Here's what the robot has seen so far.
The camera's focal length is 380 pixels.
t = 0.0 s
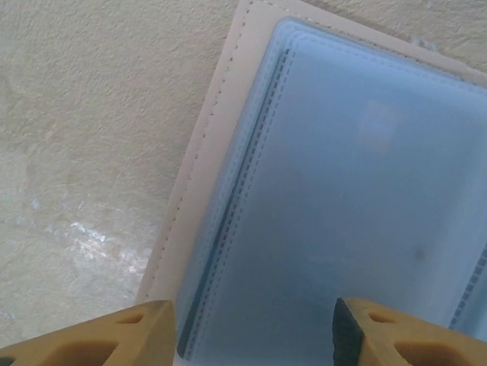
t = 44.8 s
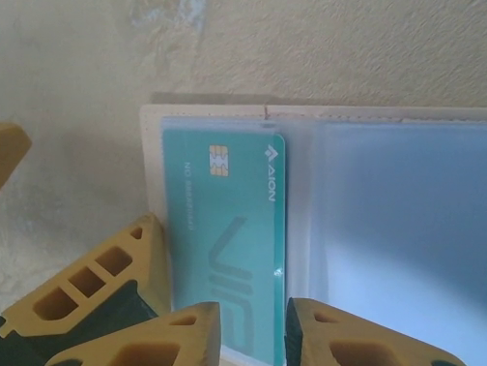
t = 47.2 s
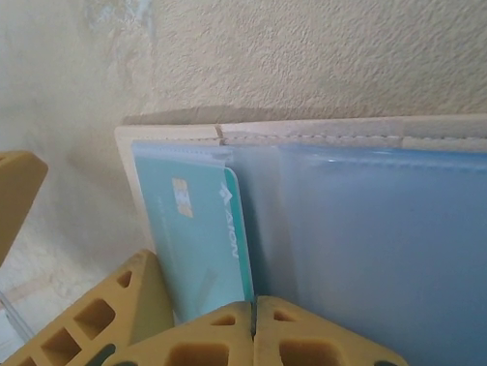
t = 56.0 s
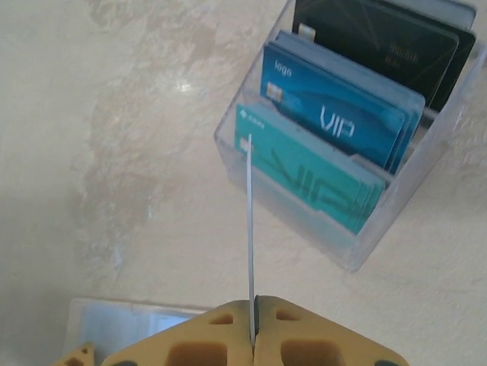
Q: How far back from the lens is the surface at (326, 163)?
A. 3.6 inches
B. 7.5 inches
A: B. 7.5 inches
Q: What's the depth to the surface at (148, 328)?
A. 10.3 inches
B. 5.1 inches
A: A. 10.3 inches
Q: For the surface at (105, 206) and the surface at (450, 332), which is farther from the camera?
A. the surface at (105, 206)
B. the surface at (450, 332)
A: A. the surface at (105, 206)
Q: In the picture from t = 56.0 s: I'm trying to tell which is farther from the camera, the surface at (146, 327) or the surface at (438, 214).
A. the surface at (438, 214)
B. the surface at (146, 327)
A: B. the surface at (146, 327)
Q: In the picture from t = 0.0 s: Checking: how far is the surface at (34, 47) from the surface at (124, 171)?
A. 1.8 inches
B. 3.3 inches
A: A. 1.8 inches
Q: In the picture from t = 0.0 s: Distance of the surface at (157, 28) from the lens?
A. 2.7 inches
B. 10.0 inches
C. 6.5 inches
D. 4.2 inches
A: D. 4.2 inches
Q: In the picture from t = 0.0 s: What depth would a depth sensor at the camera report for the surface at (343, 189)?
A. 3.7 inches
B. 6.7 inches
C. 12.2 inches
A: A. 3.7 inches
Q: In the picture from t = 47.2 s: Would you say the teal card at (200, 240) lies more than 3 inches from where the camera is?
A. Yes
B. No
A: A. Yes
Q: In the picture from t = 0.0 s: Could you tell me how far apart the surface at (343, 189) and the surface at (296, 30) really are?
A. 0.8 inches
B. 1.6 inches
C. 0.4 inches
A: B. 1.6 inches
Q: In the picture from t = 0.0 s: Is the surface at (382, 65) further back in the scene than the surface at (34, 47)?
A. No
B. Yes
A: A. No
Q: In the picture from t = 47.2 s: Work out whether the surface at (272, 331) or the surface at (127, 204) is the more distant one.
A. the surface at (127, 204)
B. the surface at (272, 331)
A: A. the surface at (127, 204)
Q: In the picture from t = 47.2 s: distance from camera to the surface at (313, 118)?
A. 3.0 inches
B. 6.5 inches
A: A. 3.0 inches
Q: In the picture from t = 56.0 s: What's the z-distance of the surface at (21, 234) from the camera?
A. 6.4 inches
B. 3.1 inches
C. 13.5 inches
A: C. 13.5 inches
